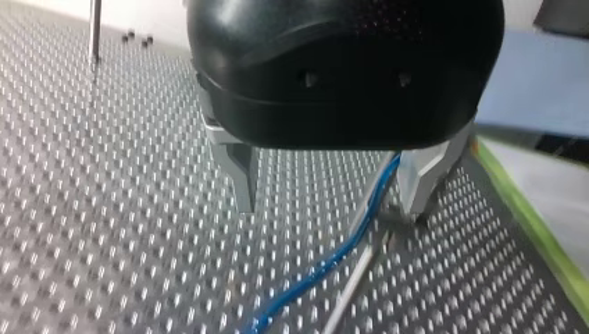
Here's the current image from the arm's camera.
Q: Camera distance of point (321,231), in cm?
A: About 36.9 cm.
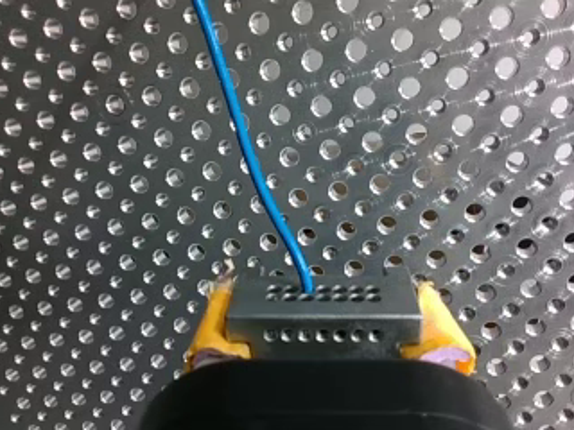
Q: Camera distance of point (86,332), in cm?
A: About 31.6 cm.
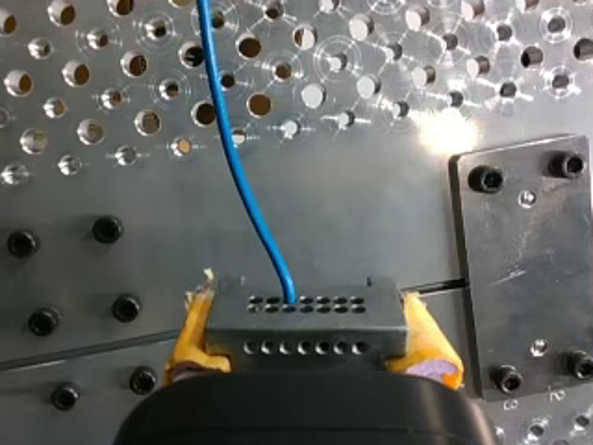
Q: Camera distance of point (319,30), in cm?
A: About 19.8 cm.
